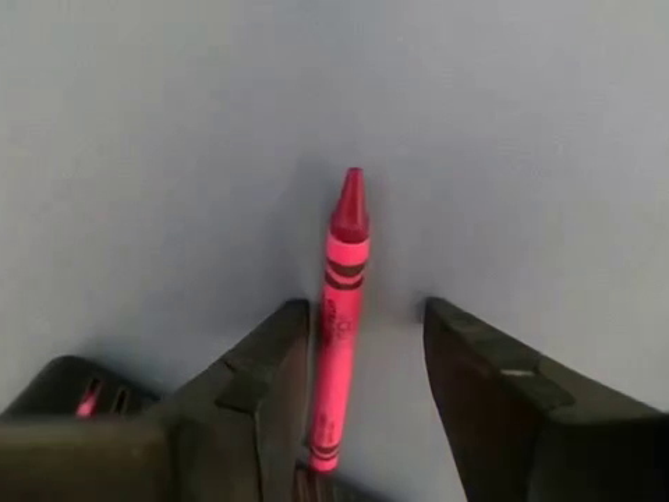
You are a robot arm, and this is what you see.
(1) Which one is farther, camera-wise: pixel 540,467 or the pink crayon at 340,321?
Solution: The pink crayon at 340,321
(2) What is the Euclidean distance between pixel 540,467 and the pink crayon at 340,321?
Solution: 4.6cm
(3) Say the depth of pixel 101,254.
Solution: 8.9cm
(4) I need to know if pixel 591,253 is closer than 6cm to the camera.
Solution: No
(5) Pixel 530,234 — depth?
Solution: 9.3cm
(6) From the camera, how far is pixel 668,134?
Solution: 8.3cm
